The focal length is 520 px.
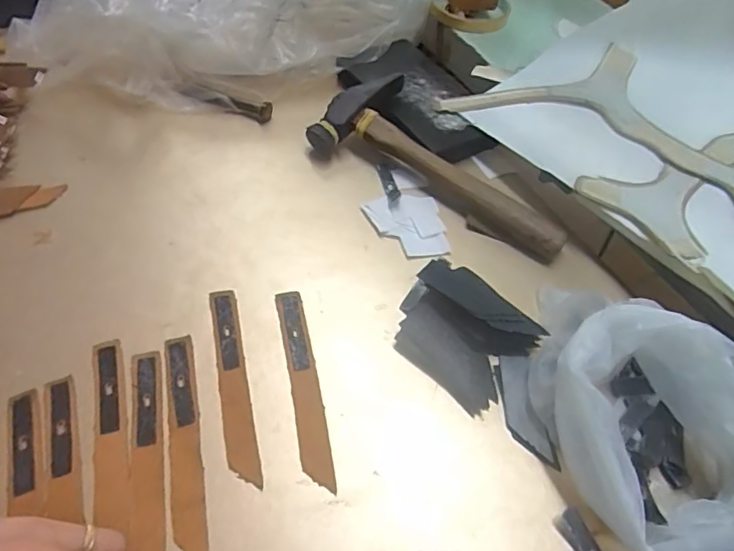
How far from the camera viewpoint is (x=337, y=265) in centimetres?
36.9

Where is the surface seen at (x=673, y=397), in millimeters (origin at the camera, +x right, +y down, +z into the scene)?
(177, 71, 301)

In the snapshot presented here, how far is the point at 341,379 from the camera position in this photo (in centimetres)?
31.8

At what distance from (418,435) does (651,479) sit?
0.132 m

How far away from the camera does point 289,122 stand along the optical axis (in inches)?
18.13

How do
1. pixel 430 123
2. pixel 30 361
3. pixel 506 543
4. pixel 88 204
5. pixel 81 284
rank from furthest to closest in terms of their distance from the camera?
1. pixel 430 123
2. pixel 88 204
3. pixel 81 284
4. pixel 30 361
5. pixel 506 543

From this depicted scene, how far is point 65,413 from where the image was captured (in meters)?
0.292

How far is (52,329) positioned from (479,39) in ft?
1.449

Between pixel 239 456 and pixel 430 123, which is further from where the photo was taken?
pixel 430 123

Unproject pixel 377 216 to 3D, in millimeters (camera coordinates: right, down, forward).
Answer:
(8, -45, 397)

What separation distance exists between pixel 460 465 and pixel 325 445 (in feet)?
0.251

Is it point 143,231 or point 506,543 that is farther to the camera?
point 143,231

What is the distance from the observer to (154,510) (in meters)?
0.266

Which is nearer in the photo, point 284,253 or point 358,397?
point 358,397

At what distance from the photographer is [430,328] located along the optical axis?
334 mm

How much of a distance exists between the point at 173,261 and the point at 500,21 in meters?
0.381

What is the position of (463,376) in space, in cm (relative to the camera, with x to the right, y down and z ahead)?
(5.9, 6.2, 32.1)

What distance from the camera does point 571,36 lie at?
46.4 centimetres

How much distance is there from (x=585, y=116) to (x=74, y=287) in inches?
16.26

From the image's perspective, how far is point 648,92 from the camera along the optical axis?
0.463m

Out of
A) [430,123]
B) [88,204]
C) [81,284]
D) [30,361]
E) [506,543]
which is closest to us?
[506,543]

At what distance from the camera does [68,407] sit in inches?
11.57

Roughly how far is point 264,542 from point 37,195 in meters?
0.298
